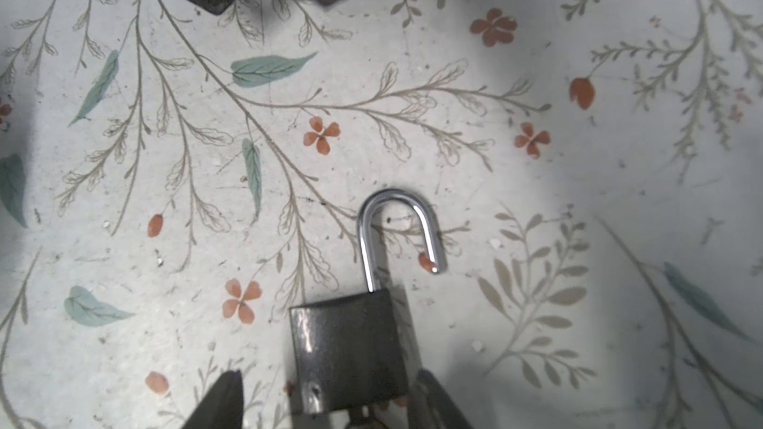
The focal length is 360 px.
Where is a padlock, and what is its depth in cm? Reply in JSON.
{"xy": [351, 373], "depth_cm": 10.2}
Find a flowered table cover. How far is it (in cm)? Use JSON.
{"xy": [597, 71], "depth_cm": 13.3}
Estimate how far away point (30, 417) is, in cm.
11.9
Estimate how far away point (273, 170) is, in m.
0.135
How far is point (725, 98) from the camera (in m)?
0.127
